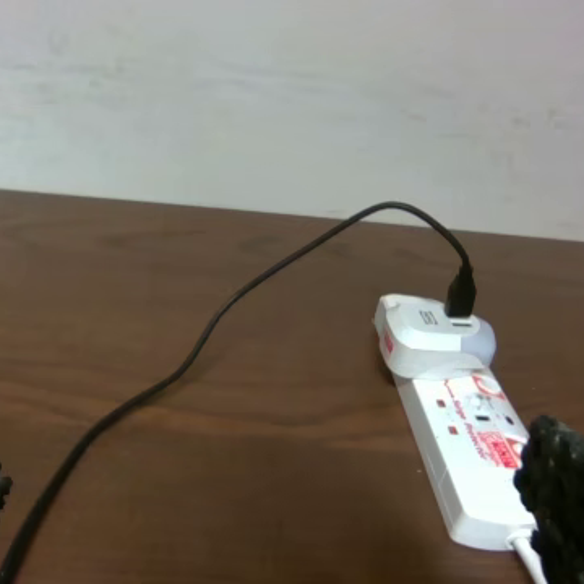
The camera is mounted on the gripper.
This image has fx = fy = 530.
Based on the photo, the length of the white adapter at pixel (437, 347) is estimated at 156 millimeters.
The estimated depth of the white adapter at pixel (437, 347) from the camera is 327 millimeters.
